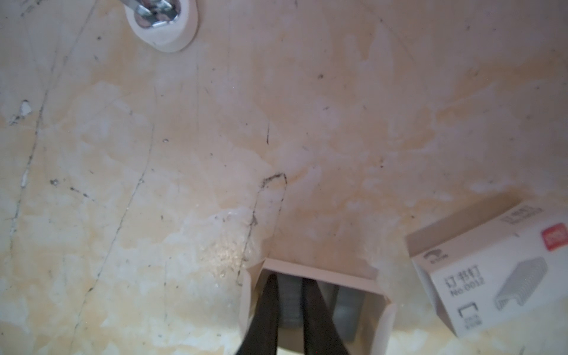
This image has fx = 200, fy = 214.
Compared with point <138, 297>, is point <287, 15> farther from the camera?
no
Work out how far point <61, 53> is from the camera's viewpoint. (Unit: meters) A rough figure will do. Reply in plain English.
Looks like 0.09 m.
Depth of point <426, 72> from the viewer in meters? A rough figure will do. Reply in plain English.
I'd say 0.08 m.
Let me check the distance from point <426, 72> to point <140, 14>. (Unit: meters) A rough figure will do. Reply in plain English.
roughly 0.12 m
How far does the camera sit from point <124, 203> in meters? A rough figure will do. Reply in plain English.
About 0.10 m.
